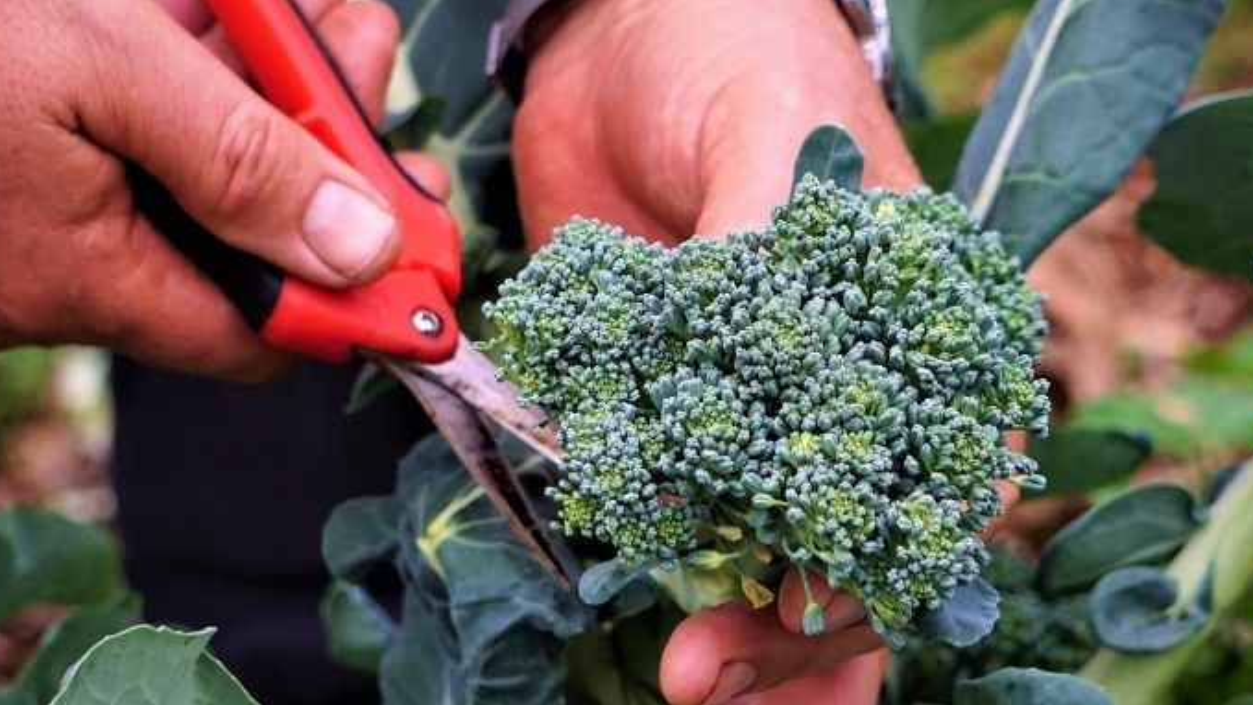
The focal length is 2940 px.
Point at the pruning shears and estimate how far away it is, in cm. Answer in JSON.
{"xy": [388, 301], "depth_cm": 68.3}
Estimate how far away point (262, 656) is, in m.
0.910
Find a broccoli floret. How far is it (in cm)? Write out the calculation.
Position in the image: (785, 392)
Edge pixels: (502, 370), (1045, 414)
Apparent size = sqrt((1045 - 502)^2 + (414 - 370)^2) = 545 px
Real size ≈ 10.7 cm
Depth = focal length * real size / apparent size = 2940 * 10.7 / 545 = 57.7 cm
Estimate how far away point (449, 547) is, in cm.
66.4
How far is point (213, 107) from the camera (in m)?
0.677
